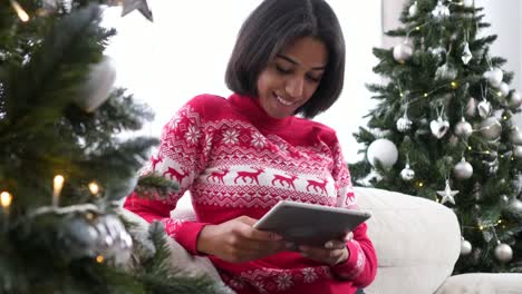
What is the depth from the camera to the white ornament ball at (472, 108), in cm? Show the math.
Edge pixels: (472, 96), (470, 116)
True size parallel to the image plane ≈ 7.4 cm
Apparent size = √((472 - 470)² + (116 - 96)²) = 20 px
Focal length ≈ 750 px
Depth = focal length · true size / apparent size = 750 · 7.4 / 20 = 277.5 cm
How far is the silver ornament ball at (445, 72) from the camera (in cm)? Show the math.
Edge pixels: (435, 71), (457, 71)
True size parallel to the image plane ≈ 8.3 cm
Apparent size = 457 - 435 = 22 px
Depth = focal length · true size / apparent size = 750 · 8.3 / 22 = 283.0 cm
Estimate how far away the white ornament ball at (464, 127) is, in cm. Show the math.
Edge pixels: (463, 116), (463, 137)
True size parallel to the image plane ≈ 7.5 cm
Apparent size = 137 - 116 = 21 px
Depth = focal length · true size / apparent size = 750 · 7.5 / 21 = 267.9 cm
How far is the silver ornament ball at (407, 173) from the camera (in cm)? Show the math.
Edge pixels: (403, 168), (411, 179)
True size parallel to the image plane ≈ 5.0 cm
Apparent size = √((411 - 403)² + (179 - 168)²) = 14 px
Depth = focal length · true size / apparent size = 750 · 5.0 / 14 = 267.9 cm
